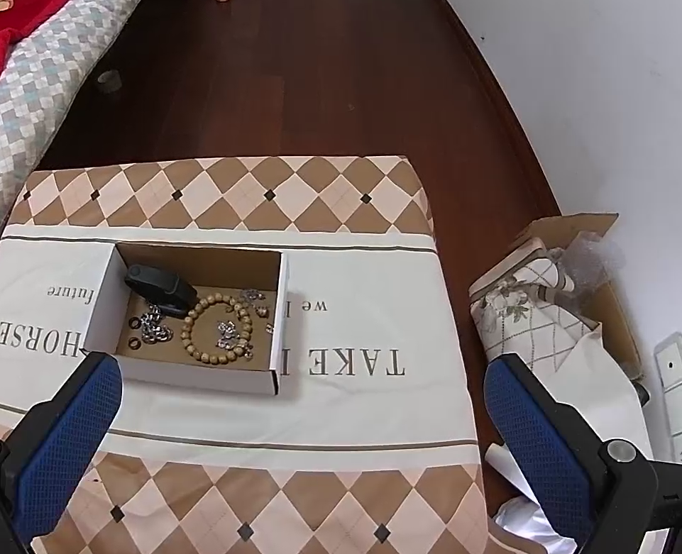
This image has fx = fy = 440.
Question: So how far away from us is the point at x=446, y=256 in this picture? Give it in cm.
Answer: about 107.2 cm

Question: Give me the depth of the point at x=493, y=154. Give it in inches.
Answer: about 50.5 in

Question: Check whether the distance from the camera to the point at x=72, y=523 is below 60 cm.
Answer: yep

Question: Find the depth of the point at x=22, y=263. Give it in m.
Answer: about 0.449 m

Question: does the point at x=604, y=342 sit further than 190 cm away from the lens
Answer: nope

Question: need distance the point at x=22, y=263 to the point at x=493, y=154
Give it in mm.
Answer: about 1271 mm

